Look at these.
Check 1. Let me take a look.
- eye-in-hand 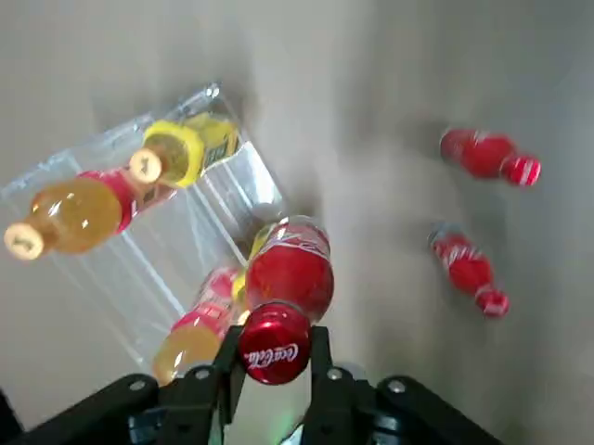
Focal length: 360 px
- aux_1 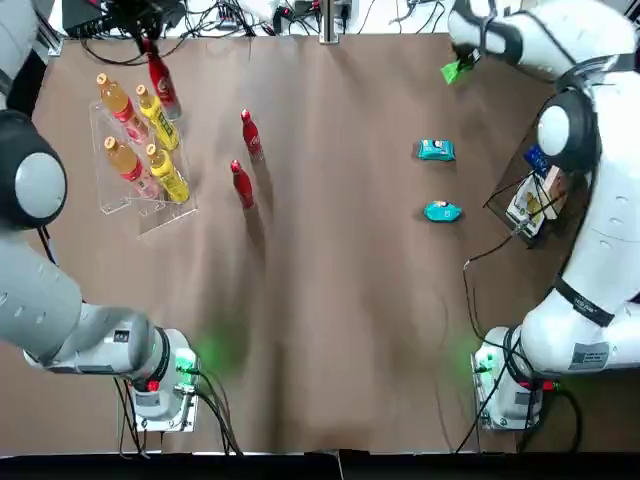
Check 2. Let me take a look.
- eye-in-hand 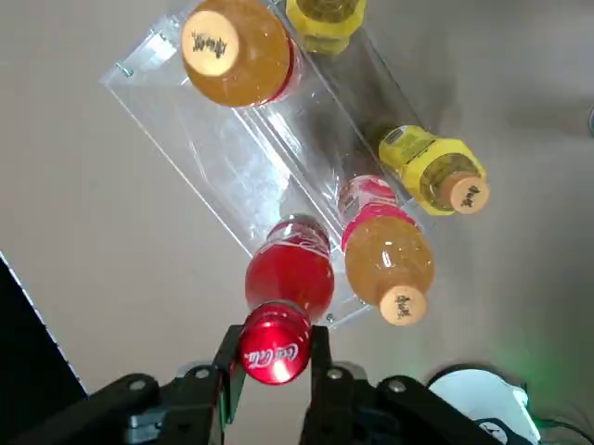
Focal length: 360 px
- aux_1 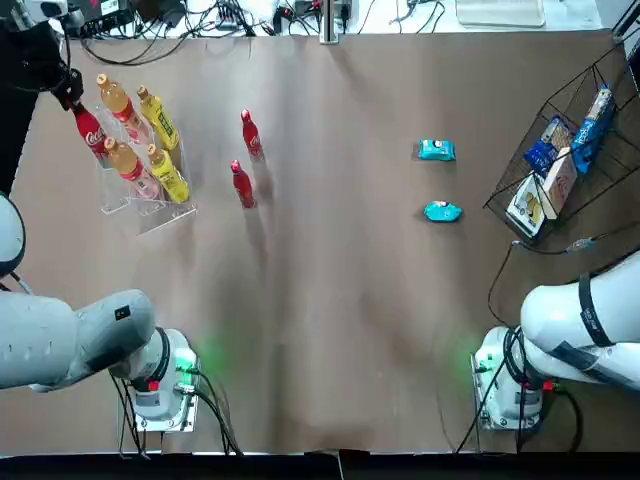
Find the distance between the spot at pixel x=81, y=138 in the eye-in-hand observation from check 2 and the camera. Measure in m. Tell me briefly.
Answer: Estimated at 0.494 metres.
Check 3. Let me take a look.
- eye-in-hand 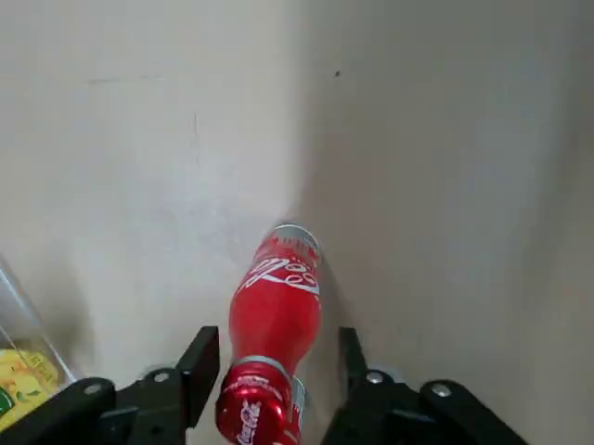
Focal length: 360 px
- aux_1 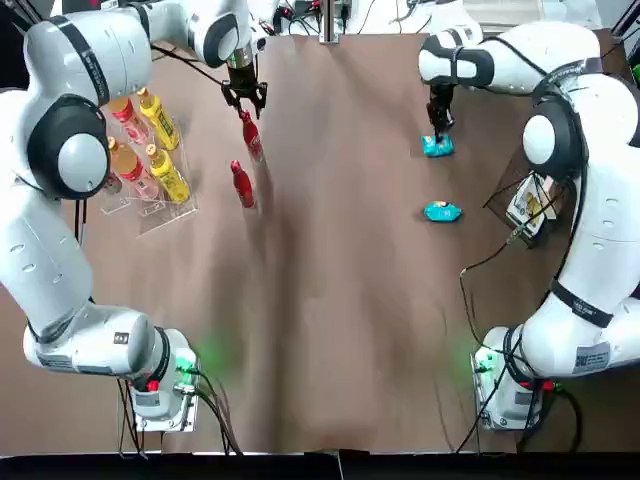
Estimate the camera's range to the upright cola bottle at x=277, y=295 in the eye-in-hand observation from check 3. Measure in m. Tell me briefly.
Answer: Maybe 0.181 metres.
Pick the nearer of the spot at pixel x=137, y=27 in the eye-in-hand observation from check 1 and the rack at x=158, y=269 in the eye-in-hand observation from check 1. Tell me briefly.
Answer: The nearer one is the spot at pixel x=137, y=27 in the eye-in-hand observation from check 1.
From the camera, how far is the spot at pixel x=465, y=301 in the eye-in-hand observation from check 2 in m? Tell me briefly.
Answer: About 0.548 metres.
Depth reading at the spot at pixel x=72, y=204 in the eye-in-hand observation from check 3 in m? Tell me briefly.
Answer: Maybe 0.310 metres.
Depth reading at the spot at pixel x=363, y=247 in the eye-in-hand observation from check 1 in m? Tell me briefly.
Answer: Around 0.560 metres.
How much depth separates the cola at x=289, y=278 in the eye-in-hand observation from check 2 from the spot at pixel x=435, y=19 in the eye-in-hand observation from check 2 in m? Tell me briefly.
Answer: Estimated 0.239 metres.
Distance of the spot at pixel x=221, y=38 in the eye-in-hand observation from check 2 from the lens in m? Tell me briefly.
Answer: Somewhere near 0.169 metres.
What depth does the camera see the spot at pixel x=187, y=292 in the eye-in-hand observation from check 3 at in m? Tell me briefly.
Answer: 0.325 metres from the camera.
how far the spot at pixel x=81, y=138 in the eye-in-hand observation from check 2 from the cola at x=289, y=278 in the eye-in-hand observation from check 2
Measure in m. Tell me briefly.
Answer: Straight line: 0.459 metres.
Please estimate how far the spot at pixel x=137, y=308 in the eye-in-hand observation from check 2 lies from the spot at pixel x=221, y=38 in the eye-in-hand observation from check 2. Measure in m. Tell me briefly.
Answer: The distance is about 0.530 metres.
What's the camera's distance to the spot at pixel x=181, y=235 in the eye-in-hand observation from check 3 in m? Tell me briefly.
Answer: Depth: 0.311 metres.
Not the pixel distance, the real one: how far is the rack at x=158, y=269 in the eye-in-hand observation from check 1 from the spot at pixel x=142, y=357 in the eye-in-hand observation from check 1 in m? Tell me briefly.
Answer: 0.203 metres
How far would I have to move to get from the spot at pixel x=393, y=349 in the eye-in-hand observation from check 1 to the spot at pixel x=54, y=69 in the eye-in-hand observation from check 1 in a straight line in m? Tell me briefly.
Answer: They're about 0.683 metres apart.
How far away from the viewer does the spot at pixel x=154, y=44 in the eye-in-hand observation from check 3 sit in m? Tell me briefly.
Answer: Approximately 0.271 metres.
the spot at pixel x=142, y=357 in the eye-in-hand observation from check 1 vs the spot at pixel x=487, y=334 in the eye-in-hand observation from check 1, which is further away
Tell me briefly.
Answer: My answer is the spot at pixel x=142, y=357 in the eye-in-hand observation from check 1.
